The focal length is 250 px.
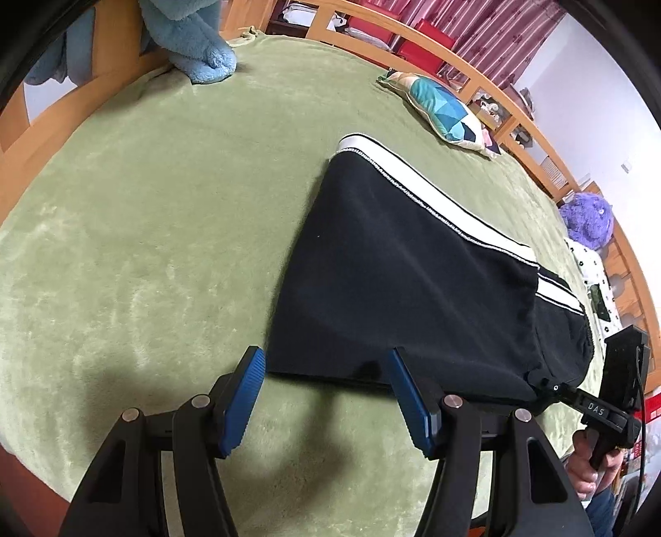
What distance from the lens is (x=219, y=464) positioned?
0.358 feet

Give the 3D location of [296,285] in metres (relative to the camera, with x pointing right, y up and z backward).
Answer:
(-0.019, 0.001, -0.163)

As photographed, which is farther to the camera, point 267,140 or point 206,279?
point 267,140

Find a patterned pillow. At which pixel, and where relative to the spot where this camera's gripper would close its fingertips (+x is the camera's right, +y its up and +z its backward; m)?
(442, 112), offset (0.289, 0.470, -0.344)

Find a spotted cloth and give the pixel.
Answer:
[595, 281]

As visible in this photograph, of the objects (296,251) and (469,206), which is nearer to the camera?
(296,251)

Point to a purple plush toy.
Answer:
[587, 223]

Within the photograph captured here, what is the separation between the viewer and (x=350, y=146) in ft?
0.765

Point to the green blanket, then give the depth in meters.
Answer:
(157, 215), 0.167 meters

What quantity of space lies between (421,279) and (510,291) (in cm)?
15.3

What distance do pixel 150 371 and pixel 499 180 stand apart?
2.831 feet

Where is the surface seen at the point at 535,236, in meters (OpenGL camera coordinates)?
(0.584, 0.141, -0.523)

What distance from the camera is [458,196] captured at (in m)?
0.380

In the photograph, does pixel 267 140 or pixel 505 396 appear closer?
pixel 505 396

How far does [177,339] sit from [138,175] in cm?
16.5

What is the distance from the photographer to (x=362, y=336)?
0.153m

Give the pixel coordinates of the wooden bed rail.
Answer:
[428,42]

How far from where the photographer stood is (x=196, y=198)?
0.622 feet

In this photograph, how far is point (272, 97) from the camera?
0.324 m

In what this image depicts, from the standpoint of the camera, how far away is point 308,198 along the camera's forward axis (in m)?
0.236

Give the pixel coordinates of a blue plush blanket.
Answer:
(186,46)

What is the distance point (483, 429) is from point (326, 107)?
0.473 m

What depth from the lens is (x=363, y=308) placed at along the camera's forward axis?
0.526 ft
